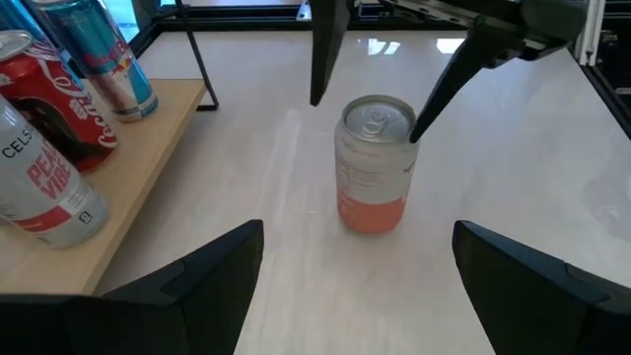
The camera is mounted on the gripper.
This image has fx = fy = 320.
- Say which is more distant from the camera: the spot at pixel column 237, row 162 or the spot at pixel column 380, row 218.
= spot at pixel column 237, row 162
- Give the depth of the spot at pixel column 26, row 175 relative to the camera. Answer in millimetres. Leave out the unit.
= 212
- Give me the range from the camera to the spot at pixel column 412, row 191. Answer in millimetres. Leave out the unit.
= 340
